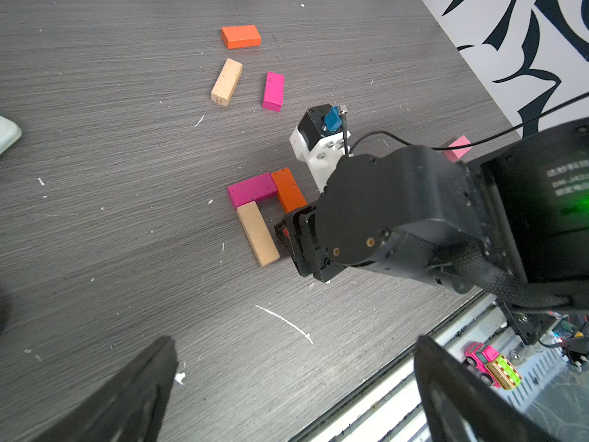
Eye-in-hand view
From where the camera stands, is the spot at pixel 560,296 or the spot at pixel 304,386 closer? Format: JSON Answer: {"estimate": "spot at pixel 560,296"}
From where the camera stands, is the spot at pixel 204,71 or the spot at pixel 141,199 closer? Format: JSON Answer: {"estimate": "spot at pixel 141,199"}
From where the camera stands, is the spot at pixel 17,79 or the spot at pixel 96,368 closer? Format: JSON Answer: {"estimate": "spot at pixel 96,368"}
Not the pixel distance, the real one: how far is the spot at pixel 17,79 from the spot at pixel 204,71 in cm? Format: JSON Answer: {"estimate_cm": 22.3}
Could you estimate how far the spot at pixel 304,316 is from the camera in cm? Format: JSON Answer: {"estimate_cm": 30.0}
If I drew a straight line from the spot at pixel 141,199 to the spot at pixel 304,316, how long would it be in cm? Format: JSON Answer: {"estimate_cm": 23.4}
